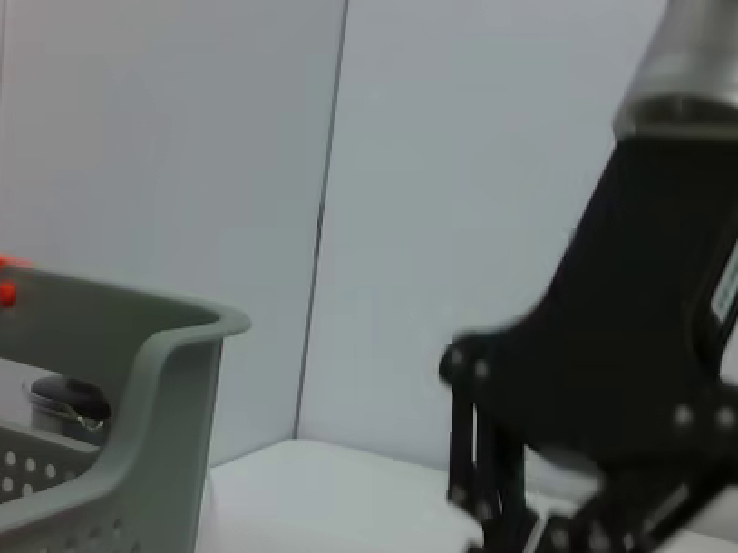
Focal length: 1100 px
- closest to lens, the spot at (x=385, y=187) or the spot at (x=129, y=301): The spot at (x=129, y=301).
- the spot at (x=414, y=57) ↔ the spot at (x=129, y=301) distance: 560 mm.
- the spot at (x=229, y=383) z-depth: 842 mm.
